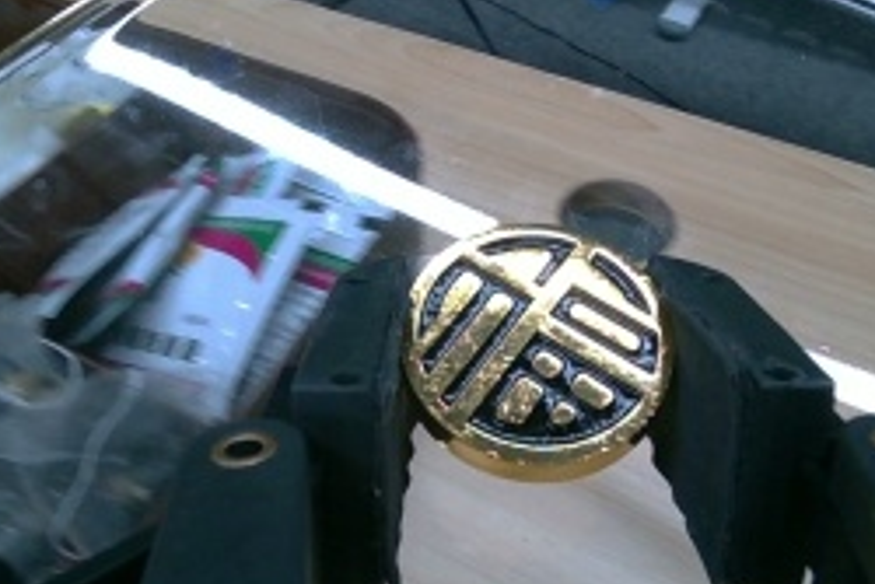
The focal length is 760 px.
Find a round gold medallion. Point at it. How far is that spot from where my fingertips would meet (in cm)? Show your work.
Where the fingertips would meet: at (520, 306), depth ≈ 11.2 cm
Round gold medallion: at (537, 340), depth ≈ 8.8 cm
Ahead = object depth − fingertip depth = 8.8 − 11.2 = -2.4 cm
Right of the fingertips ≈ 0.0 cm
Down from the fingertips ≈ 0.3 cm
Total distance = √(ahead² + right² + down²) = √((-2.4)² + 0.0² + 0.3²) = 2.4 cm
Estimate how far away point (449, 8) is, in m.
1.634
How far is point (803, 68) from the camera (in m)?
1.512
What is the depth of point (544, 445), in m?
0.081
